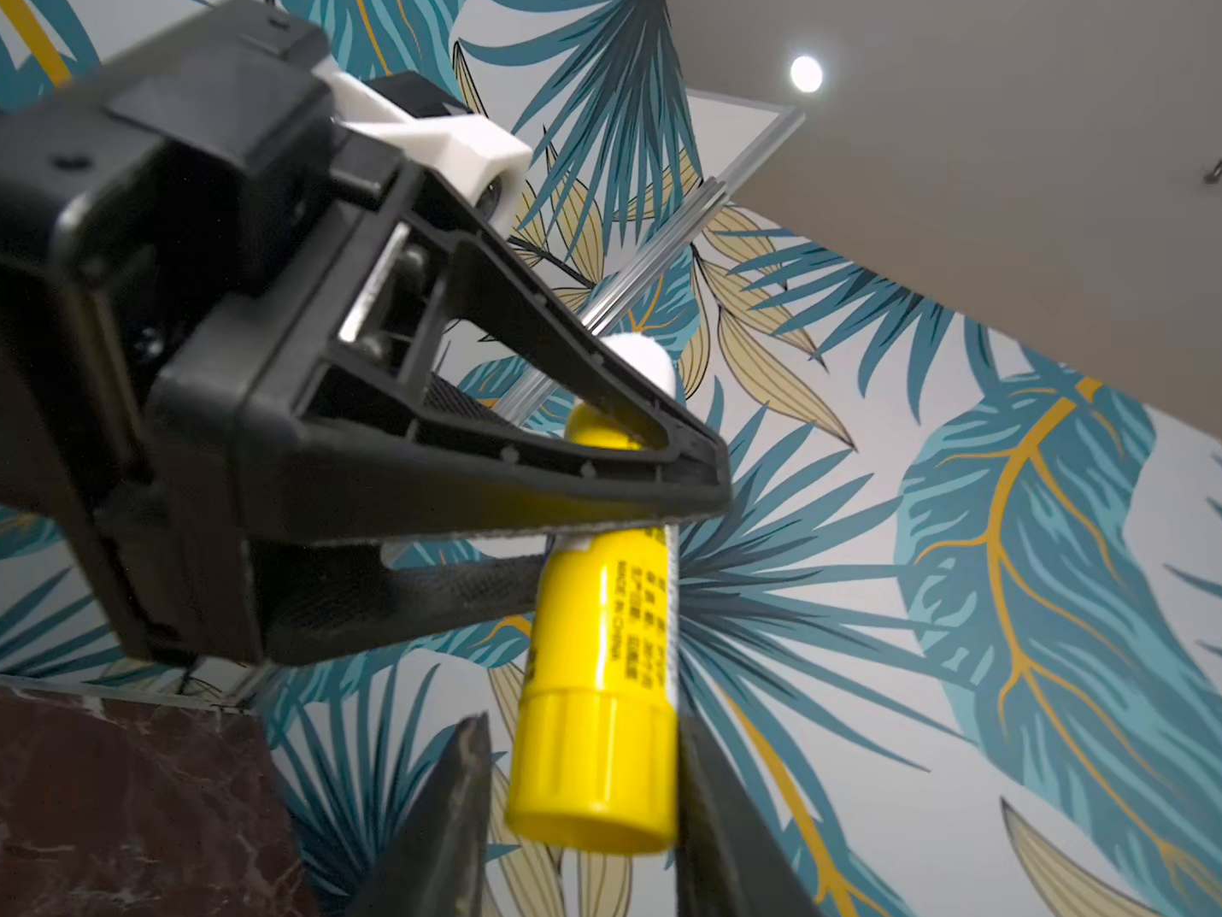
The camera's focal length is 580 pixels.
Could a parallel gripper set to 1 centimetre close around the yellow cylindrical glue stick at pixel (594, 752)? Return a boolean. false
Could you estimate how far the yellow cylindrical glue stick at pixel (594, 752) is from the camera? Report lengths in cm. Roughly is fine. 8 centimetres
